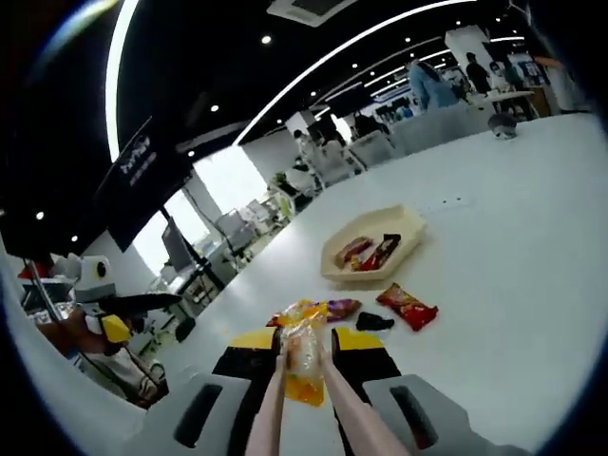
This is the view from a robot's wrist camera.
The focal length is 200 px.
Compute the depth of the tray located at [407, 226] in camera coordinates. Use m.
0.347

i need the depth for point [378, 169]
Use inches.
35.5

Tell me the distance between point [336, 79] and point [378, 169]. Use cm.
544.7

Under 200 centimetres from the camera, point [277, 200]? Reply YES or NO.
NO

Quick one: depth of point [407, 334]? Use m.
0.182

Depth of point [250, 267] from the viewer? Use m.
0.714

